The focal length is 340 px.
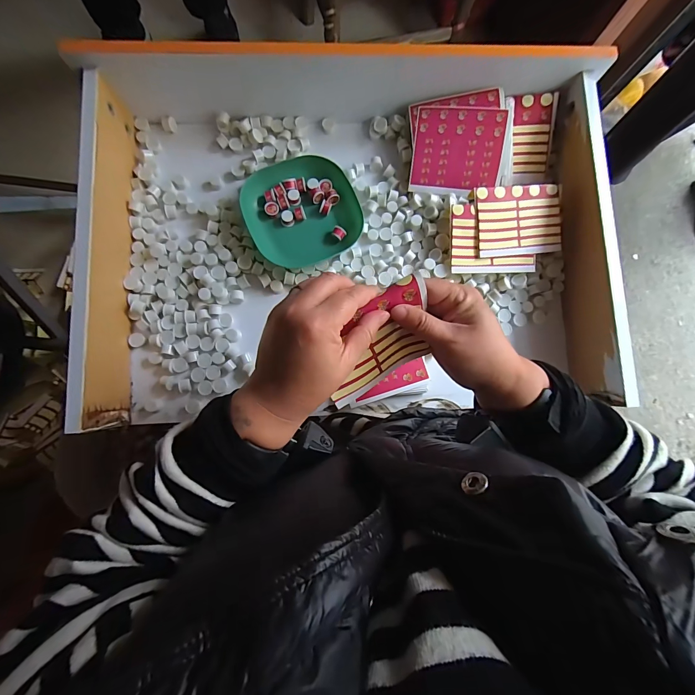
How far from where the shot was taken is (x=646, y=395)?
3.281 ft

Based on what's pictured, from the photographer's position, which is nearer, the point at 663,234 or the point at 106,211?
the point at 106,211

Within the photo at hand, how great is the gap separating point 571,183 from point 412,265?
223 millimetres

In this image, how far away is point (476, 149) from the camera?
0.421 meters

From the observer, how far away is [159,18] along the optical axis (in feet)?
3.305

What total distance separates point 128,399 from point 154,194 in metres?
0.259

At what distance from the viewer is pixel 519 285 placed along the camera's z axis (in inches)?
16.90

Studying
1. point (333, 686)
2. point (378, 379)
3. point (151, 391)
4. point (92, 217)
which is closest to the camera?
point (333, 686)

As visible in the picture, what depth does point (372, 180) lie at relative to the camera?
1.493 feet

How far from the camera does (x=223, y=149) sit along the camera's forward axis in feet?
1.468

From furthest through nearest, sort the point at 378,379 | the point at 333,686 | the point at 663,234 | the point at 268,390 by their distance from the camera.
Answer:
1. the point at 663,234
2. the point at 378,379
3. the point at 268,390
4. the point at 333,686

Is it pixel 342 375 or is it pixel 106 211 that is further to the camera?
pixel 106 211

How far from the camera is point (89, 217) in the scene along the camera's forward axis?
1.168ft

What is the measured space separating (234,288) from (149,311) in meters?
0.104

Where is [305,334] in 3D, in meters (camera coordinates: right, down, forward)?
(-0.029, -0.009, 0.228)

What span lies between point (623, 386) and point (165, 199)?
582 millimetres

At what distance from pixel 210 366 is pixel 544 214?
1.479ft

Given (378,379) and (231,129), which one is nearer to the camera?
(378,379)

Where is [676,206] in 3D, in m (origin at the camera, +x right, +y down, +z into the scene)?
(1.056, -0.452, 1.080)

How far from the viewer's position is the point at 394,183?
445mm

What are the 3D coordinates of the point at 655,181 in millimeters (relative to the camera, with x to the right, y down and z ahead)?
(999, -538, 1091)

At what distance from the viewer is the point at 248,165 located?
0.441m

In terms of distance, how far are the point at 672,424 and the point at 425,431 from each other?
3.629 feet
